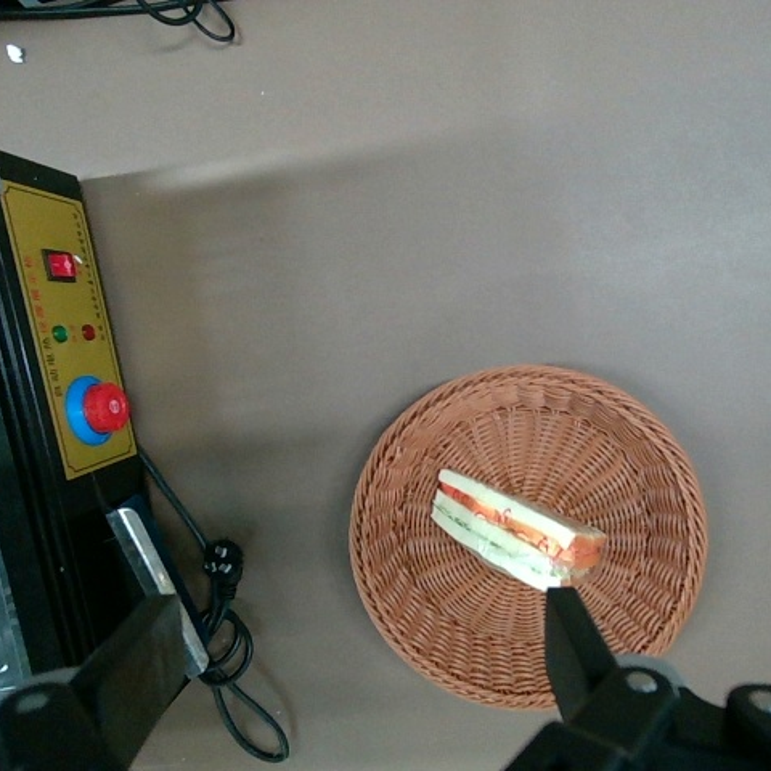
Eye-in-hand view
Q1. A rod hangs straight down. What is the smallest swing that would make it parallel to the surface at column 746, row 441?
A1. 90°

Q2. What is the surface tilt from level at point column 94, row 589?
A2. 90°

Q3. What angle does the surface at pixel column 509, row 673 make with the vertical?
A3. 33°

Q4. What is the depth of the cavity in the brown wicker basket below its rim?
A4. 4 centimetres

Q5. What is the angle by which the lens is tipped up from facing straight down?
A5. 12°

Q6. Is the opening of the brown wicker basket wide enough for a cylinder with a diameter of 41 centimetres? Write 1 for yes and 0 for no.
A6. 0

